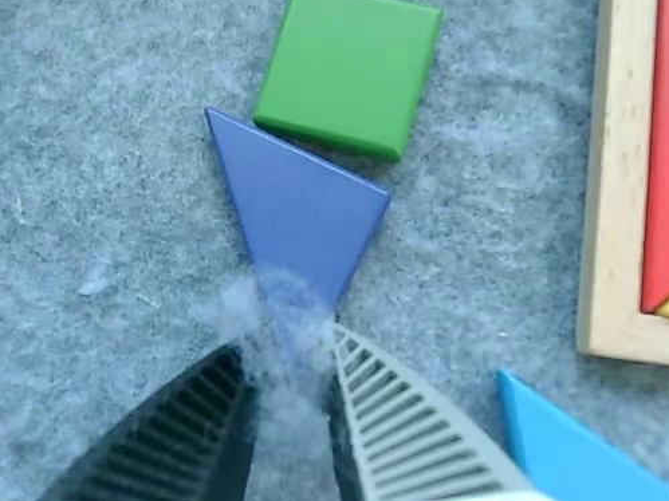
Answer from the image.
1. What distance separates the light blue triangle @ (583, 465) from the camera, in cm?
About 12.0 centimeters.
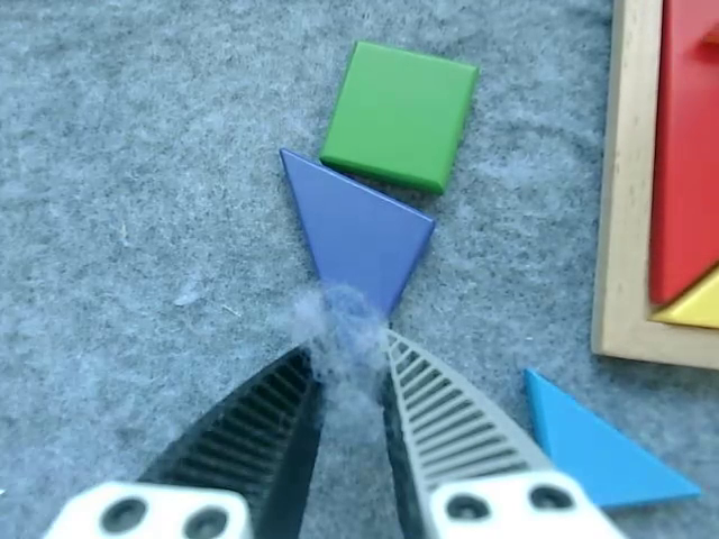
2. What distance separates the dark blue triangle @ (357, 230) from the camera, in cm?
About 13.1 centimeters.
